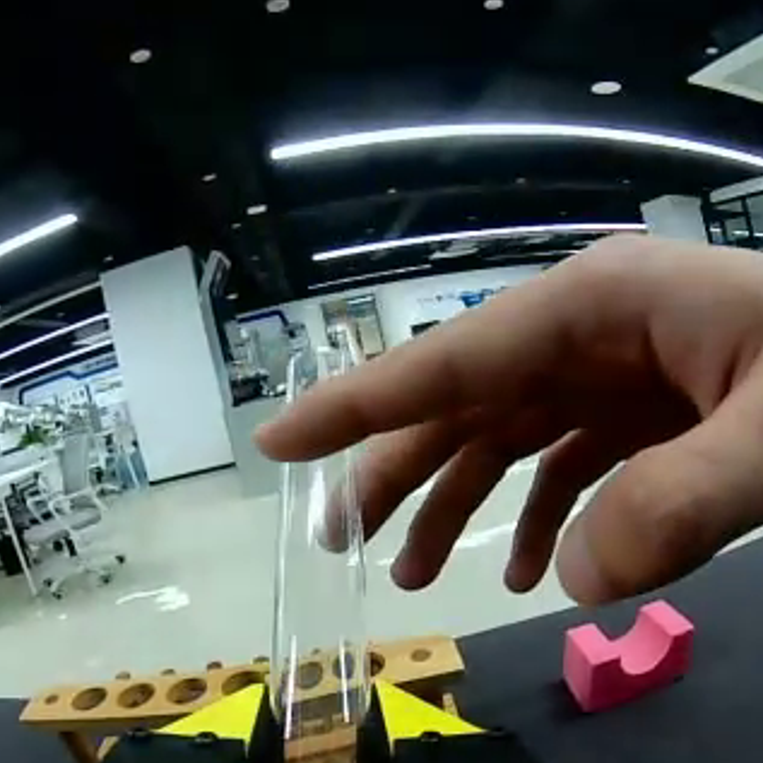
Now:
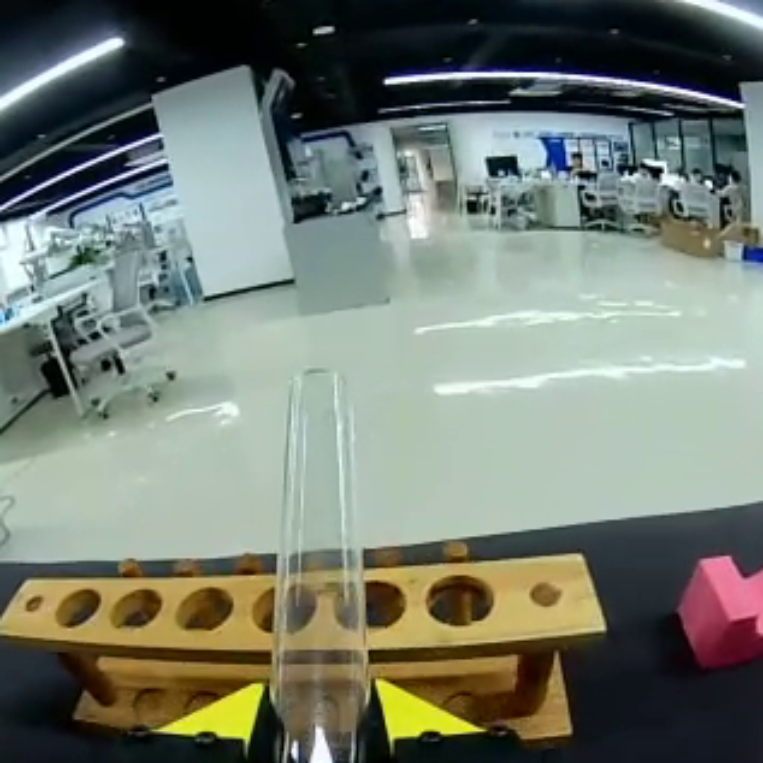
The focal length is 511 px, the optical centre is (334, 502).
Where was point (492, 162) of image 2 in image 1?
[417, 329]
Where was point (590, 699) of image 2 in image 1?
hidden
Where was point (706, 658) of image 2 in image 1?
[587, 703]
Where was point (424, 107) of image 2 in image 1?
[352, 279]
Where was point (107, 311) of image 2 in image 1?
[57, 493]
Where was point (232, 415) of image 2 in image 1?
[179, 600]
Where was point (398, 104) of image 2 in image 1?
[327, 279]
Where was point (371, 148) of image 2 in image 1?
[303, 326]
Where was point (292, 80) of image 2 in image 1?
[228, 261]
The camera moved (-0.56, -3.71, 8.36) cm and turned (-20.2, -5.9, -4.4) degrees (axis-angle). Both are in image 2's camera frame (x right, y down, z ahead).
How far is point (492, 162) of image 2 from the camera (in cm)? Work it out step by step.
Same point in image 1: (417, 329)
Lens distortion: too large to triangulate
Depth by eye: about 527.7 cm
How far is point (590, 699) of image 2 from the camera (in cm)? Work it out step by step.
Same point in image 1: hidden, so can't triangulate
Depth by eye: about 19.9 cm
